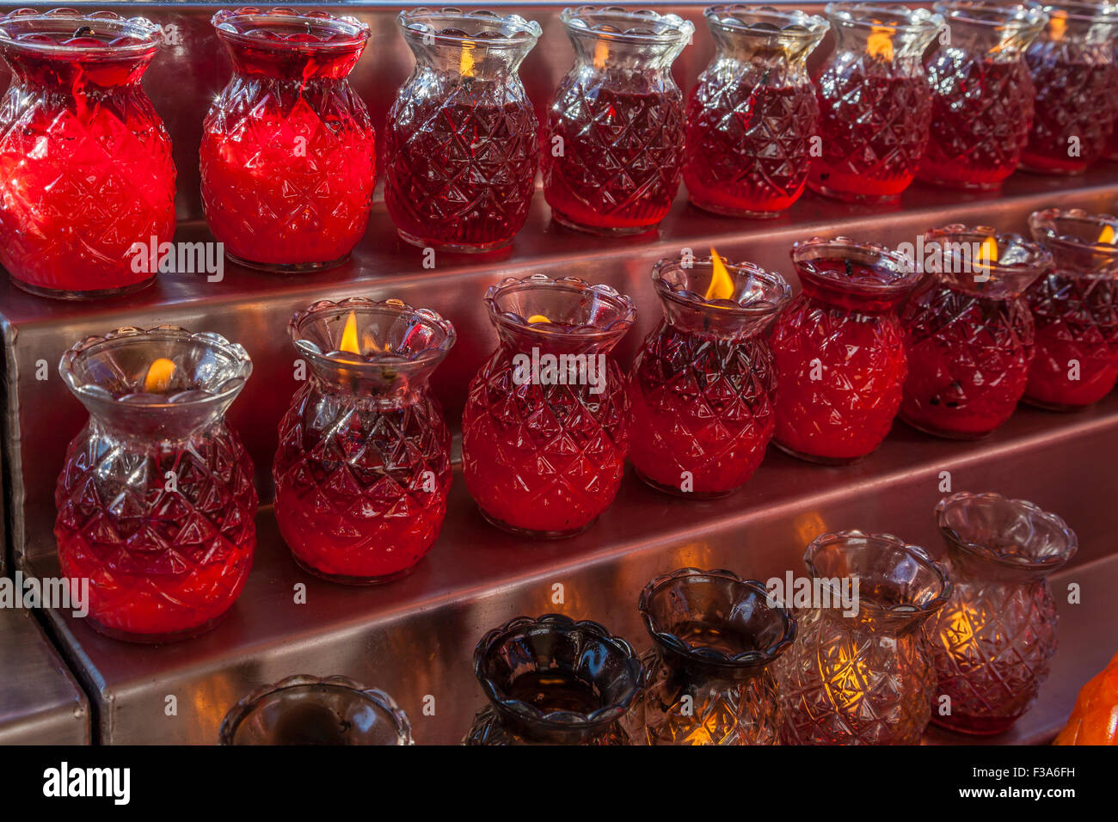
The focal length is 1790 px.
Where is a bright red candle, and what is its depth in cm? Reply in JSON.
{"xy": [156, 484], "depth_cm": 61.7}
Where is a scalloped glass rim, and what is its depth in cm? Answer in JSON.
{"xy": [308, 683], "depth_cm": 58.9}
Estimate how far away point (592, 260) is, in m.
0.790
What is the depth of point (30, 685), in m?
0.639
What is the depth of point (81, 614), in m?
0.650
